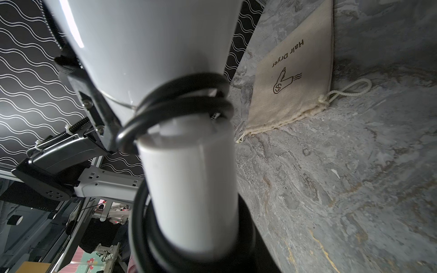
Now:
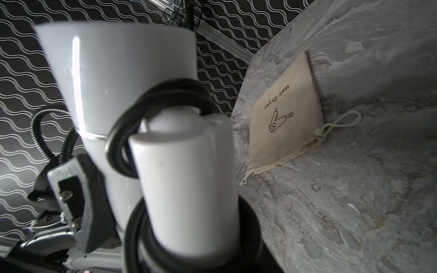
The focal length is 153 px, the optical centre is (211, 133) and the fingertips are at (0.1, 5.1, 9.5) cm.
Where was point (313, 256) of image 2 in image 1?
[290, 206]
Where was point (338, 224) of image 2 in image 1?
[318, 185]
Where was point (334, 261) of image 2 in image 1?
[307, 212]
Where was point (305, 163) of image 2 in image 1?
[301, 128]
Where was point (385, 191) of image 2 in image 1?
[369, 162]
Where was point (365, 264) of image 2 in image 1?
[331, 217]
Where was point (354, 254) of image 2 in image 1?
[325, 209]
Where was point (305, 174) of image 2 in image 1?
[299, 139]
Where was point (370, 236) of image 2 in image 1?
[343, 197]
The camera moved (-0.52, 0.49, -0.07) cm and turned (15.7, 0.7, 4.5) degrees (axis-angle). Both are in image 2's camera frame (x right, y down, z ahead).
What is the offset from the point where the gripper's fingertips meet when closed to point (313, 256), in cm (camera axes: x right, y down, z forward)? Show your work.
In image 1: (290, 206)
Lens distortion: small
With the camera's turn undone = (290, 206) rotated by (-15.7, -0.7, -4.5) degrees = (311, 258)
Parallax in x = 311 - 313 = -2 px, too small to triangulate
Estimated depth ≈ 20.4 cm
Right of the camera ≈ 13.7 cm
Down from the camera ≈ 15.3 cm
From the fingertips = (right, down, depth) - fingertips = (13.7, 15.3, 20.4) - (0.1, 5.1, 9.5) = (13.6, 10.2, 10.9) cm
Between the fingers? no
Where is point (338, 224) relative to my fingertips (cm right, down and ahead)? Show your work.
In image 1: (318, 185)
Lens distortion: small
With the camera's turn undone = (318, 185) rotated by (-15.7, -0.7, -4.5) degrees = (336, 227)
Parallax in y = 227 - 224 = 3 px, too small to triangulate
Estimated depth ≈ 19.2 cm
Right of the camera ≈ 16.0 cm
Down from the camera ≈ 10.7 cm
From the fingertips = (right, down, depth) - fingertips = (16.0, 10.7, 19.2) - (0.1, 5.1, 9.5) = (15.9, 5.6, 9.7) cm
Between the fingers? no
